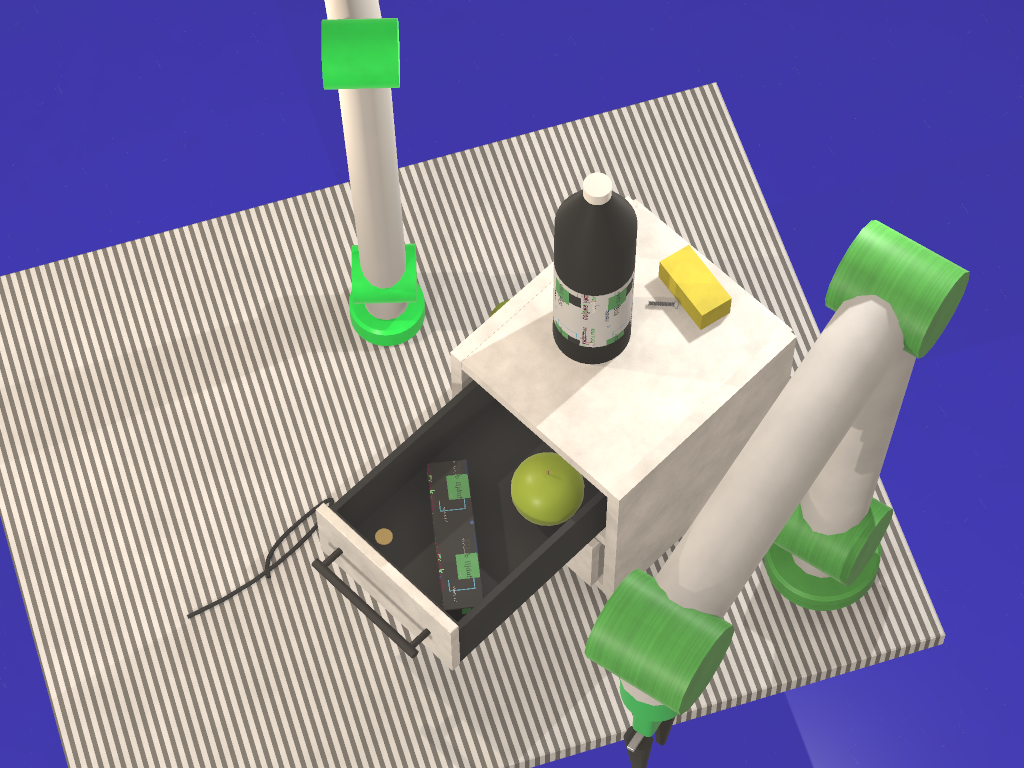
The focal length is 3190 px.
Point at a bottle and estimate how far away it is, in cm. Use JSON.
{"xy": [594, 272], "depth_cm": 337.8}
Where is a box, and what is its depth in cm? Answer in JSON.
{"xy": [455, 537], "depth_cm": 355.1}
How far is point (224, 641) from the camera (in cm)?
369.5
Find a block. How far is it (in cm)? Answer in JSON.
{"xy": [694, 287], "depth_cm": 356.7}
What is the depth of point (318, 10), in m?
4.942
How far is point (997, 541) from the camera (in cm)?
451.5
